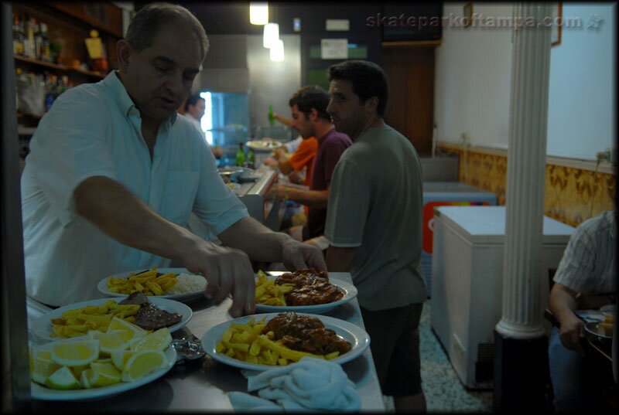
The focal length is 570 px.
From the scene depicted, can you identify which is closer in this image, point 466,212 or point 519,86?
point 519,86

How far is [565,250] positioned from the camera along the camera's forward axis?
2.68 m

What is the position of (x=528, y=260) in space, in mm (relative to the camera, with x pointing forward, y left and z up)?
(2768, -1067, -261)

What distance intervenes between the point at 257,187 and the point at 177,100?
1.30 m

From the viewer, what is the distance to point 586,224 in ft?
7.89

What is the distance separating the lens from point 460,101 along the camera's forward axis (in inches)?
250

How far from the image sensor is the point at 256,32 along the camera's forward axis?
7.69 meters

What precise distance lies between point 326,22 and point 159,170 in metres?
6.36

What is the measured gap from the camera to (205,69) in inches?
299

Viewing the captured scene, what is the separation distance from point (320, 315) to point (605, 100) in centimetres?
235

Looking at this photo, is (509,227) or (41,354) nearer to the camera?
(41,354)

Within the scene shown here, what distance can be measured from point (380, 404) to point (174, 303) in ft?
1.96

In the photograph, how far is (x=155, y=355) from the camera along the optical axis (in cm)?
90

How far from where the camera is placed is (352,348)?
1.02 m

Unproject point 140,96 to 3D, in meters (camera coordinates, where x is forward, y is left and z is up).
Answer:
(1.70, 0.51, 0.33)

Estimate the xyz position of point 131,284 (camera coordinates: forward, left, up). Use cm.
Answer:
(139, 44, -19)

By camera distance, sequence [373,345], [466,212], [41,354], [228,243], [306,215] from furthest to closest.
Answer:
[306,215] → [466,212] → [373,345] → [228,243] → [41,354]

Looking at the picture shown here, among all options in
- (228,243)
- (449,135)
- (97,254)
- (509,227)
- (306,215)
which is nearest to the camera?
(97,254)

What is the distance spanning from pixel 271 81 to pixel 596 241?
603 centimetres

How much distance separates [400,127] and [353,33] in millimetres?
1480

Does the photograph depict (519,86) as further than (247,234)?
Yes

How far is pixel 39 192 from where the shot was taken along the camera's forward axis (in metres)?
1.55

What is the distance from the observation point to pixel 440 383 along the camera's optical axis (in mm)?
3244
